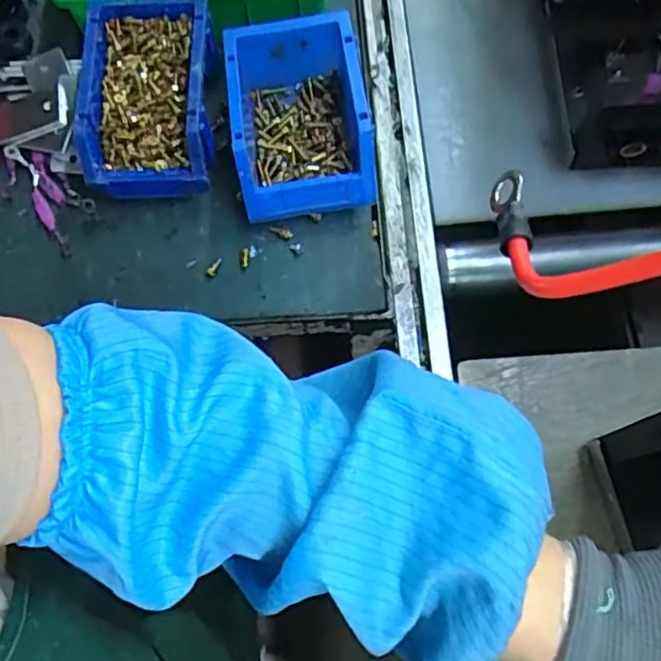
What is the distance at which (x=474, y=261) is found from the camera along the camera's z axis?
0.559 meters

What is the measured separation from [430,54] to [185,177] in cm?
28.6

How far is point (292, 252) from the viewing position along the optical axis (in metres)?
0.528

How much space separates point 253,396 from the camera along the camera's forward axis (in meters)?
0.262

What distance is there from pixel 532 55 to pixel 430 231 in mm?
211

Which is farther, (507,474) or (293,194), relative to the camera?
(293,194)

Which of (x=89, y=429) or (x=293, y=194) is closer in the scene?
(x=89, y=429)

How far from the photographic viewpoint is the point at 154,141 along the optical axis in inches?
20.13

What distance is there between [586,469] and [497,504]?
27.2 centimetres

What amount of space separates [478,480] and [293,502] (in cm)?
7.3

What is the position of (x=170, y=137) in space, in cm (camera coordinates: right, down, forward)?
(-13.4, -16.1, 51.2)

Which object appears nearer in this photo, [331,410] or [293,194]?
[331,410]

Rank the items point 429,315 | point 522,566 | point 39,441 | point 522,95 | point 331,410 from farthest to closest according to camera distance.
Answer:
1. point 522,95
2. point 429,315
3. point 331,410
4. point 522,566
5. point 39,441

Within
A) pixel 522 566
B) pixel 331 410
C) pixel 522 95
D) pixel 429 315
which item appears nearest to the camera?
pixel 522 566

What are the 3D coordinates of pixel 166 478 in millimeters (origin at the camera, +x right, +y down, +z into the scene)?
(-64, 57, 244)

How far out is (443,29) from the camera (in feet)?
2.051

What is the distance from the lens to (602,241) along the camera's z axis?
56.3 cm

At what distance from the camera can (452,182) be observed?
1.873 ft

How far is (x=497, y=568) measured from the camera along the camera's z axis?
0.772ft

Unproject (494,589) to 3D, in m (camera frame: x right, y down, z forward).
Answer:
(0.059, 0.093, 0.235)

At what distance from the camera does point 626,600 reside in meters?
0.259

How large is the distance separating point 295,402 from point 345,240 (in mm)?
291

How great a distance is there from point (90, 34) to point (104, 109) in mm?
77
